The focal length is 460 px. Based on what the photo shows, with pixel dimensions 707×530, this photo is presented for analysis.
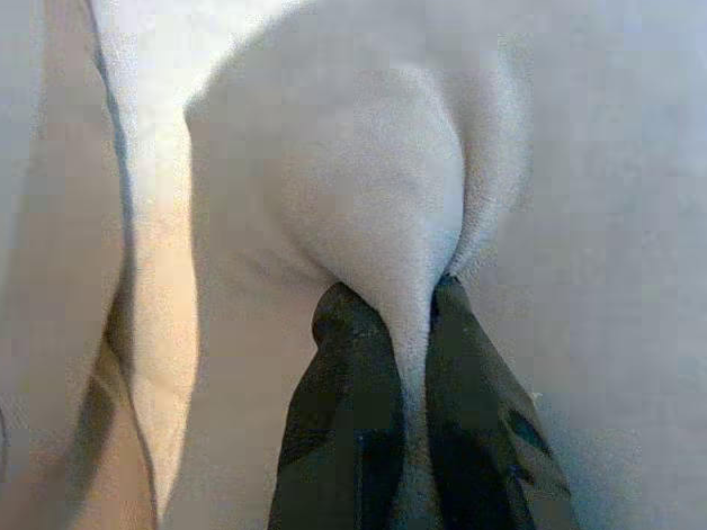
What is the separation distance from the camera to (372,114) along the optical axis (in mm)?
104

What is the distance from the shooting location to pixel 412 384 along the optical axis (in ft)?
0.233

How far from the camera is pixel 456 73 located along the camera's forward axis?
0.109 meters

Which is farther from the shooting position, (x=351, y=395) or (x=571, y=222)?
(x=571, y=222)

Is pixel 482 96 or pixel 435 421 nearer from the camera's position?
pixel 435 421

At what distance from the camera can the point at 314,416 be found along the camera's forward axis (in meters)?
0.064

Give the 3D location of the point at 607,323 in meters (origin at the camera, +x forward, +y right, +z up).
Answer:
(0.091, 0.051, -0.012)

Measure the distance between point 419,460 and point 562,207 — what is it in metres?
0.064

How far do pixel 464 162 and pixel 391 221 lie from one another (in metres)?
0.028

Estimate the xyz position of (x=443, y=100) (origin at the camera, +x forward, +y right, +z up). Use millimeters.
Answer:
(105, 21, 38)

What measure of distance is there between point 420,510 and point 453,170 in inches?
2.44

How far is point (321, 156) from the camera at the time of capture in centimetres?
10.1

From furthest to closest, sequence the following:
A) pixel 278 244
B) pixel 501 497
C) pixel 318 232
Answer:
pixel 278 244
pixel 318 232
pixel 501 497

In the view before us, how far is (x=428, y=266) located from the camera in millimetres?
80

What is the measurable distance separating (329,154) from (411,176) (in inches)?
0.84

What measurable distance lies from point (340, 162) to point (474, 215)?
31mm

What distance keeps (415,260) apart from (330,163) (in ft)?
0.104

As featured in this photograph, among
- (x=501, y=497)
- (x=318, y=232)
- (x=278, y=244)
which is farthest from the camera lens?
(x=278, y=244)

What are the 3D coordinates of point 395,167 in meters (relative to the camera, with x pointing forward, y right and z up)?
(0.090, 0.008, 0.019)

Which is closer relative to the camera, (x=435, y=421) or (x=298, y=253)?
(x=435, y=421)

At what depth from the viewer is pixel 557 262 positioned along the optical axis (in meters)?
0.097

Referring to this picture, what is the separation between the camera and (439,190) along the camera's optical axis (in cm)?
8.7

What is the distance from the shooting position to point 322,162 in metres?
0.100
